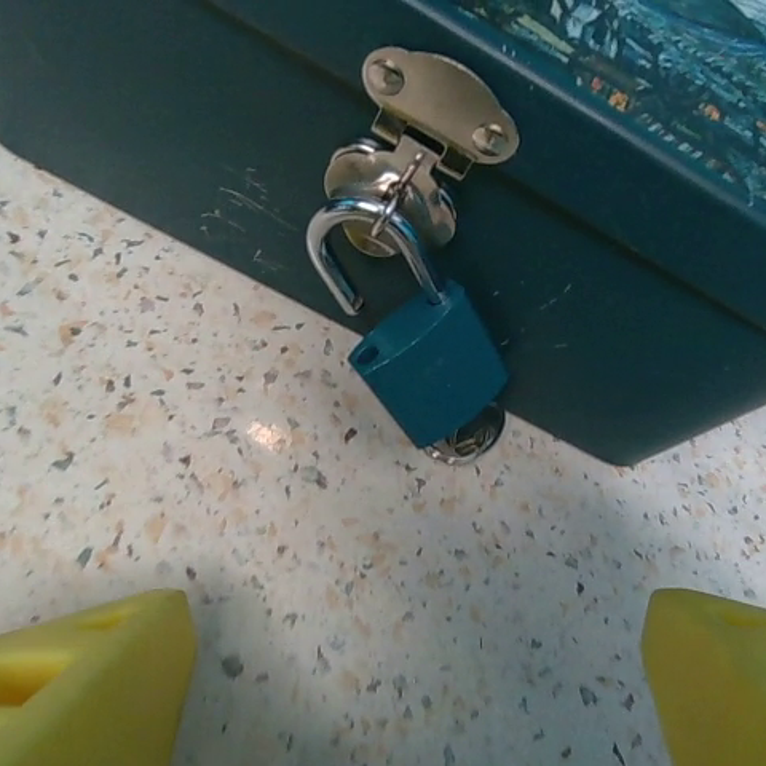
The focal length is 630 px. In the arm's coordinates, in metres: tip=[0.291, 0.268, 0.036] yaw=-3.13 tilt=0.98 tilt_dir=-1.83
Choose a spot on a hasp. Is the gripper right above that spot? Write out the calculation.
Hasp: at (438, 98)
Spot straight below the gripper: (364, 637)
Gap right in the image: about -0.012 m (measured in the arm's xy plane; from this camera angle, the point appears right of the landing spot)
Gap up in the image: about 0.063 m
Image right, in the arm's axes = (cos(yaw), sin(yaw)) = (cos(-3.13), sin(-3.13)) = (-1.000, -0.012)
Image up, in the arm's axes = (-sin(yaw), cos(yaw)) = (0.012, -1.000)
Move = gap right * image right + gap up * image up = -0.012 * (-1.000, -0.012) + 0.063 * (0.012, -1.000) = (0.013, -0.063) m
Target = tip + move = (0.291, 0.268) + (0.013, -0.063) = (0.304, 0.205) m
Length of the move = sqrt(0.013^2 + (-0.063)^2) = 0.064 m
Lined up (within 0.02 m)? 0.064 >= 0.02, so no
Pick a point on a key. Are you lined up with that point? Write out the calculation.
Key: at (466, 434)
Spot straight below the gripper: (364, 637)
Gap right in the image: about 0.021 m
Gap up in the image: about 0.043 m
Image right, in the arm's axes = (cos(yaw), sin(yaw)) = (cos(-3.13), sin(-3.13)) = (-1.000, -0.012)
Image up, in the arm's axes = (-sin(yaw), cos(yaw)) = (0.012, -1.000)
Move = gap right * image right + gap up * image up = 0.021 * (-1.000, -0.012) + 0.043 * (0.012, -1.000) = (-0.020, -0.043) m
Target = tip + move = (0.291, 0.268) + (-0.020, -0.043) = (0.271, 0.225) m
Length of the move = sqrt((-0.020)^2 + (-0.043)^2) = 0.047 m
Lined up (within 0.02 m)? 0.047 >= 0.02, so no
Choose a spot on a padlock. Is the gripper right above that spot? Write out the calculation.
Padlock: at (430, 364)
Spot straight below the gripper: (364, 637)
Gap right in the image: about 0.004 m
Gap up in the image: about 0.046 m
Image right, in the arm's axes = (cos(yaw), sin(yaw)) = (cos(-3.13), sin(-3.13)) = (-1.000, -0.012)
Image up, in the arm's axes = (-sin(yaw), cos(yaw)) = (0.012, -1.000)
Move = gap right * image right + gap up * image up = 0.004 * (-1.000, -0.012) + 0.046 * (0.012, -1.000) = (-0.003, -0.046) m
Target = tip + move = (0.291, 0.268) + (-0.003, -0.046) = (0.288, 0.222) m
Length of the move = sqrt((-0.003)^2 + (-0.046)^2) = 0.046 m
Lined up (within 0.02 m)? 0.046 >= 0.02, so no
